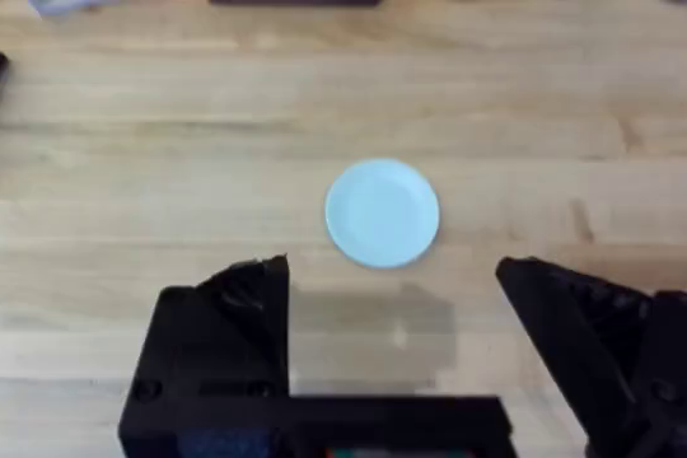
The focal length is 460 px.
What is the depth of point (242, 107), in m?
0.510
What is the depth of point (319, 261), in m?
0.471
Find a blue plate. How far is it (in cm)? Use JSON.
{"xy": [382, 197], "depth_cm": 47.8}
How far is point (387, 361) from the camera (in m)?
0.449
